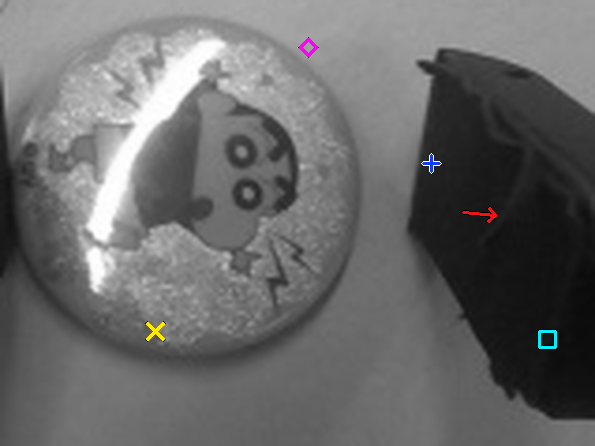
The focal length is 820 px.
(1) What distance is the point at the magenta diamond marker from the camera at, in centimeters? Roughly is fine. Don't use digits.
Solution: Eleven centimetres
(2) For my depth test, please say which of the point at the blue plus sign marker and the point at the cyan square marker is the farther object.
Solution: The point at the blue plus sign marker
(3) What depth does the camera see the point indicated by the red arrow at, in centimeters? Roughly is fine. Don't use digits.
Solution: Eight centimetres
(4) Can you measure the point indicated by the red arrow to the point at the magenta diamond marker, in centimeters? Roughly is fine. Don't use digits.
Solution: Four centimetres
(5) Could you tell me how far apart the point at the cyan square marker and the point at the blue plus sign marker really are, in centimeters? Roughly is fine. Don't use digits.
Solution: Three centimetres
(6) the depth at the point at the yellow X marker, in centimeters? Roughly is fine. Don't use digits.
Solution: Ten centimetres
